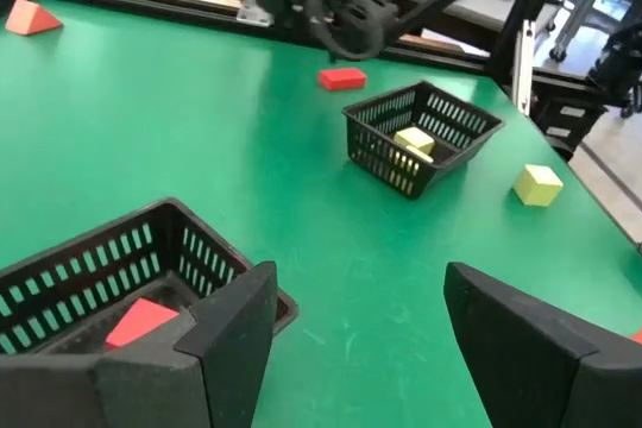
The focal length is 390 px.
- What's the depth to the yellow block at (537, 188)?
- 39.0 centimetres
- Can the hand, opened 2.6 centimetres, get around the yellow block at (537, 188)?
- No
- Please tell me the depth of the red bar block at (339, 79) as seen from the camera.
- 51.4 centimetres
